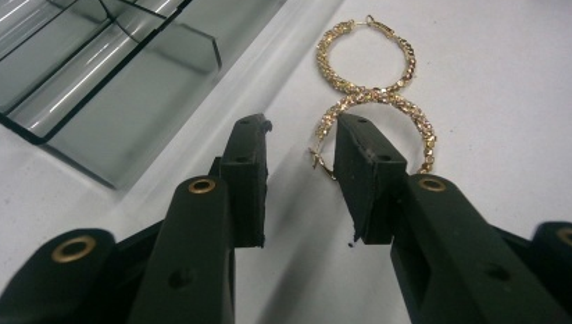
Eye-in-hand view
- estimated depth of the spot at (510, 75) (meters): 0.133
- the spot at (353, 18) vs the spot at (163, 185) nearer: spot at (163, 185)
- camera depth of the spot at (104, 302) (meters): 0.049
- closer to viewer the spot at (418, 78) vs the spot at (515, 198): spot at (515, 198)
